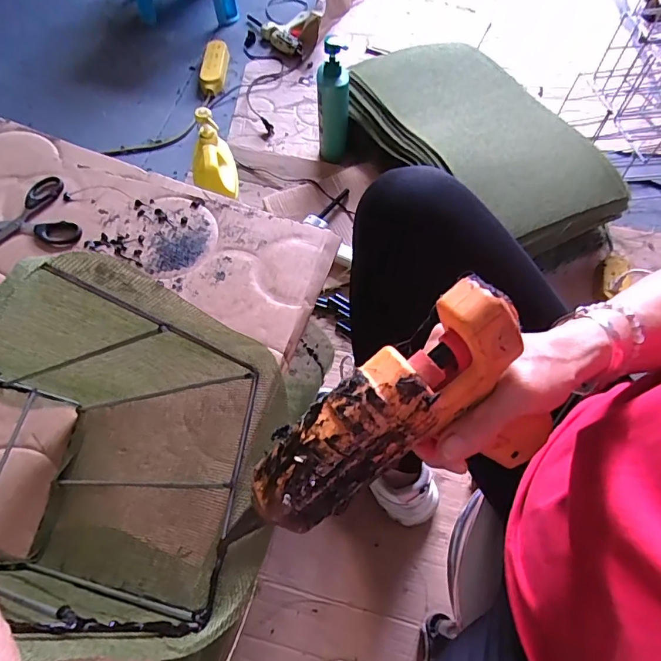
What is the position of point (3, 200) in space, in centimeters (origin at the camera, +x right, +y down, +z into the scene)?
(-38.5, -15.3, 54.6)

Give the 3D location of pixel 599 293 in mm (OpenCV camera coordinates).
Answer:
(529, -72, 914)

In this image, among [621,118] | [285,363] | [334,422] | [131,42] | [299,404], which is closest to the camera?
[334,422]

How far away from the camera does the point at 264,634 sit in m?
0.640

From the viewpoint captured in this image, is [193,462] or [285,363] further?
[285,363]

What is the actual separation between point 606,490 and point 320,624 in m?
0.519

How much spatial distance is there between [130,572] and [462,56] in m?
1.160

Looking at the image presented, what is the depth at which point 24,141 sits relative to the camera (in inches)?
23.57

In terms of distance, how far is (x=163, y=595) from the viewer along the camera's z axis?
25.9cm

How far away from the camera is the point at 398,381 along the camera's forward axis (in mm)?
218

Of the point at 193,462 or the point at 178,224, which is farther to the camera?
the point at 178,224

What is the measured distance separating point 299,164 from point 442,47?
0.435 metres

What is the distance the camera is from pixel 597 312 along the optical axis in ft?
1.020

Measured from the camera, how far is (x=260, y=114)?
1143 mm

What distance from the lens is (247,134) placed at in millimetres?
1105

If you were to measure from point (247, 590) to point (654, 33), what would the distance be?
1.406 m

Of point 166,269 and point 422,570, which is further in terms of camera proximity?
point 422,570

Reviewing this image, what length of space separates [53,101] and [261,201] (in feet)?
2.047

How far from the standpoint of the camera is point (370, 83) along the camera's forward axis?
100.5 centimetres

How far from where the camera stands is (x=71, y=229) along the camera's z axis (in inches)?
20.89

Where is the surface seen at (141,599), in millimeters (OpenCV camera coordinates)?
(-108, 154, 265)

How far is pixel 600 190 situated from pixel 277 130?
2.342ft

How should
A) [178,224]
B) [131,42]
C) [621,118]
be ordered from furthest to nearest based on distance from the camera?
[131,42], [621,118], [178,224]
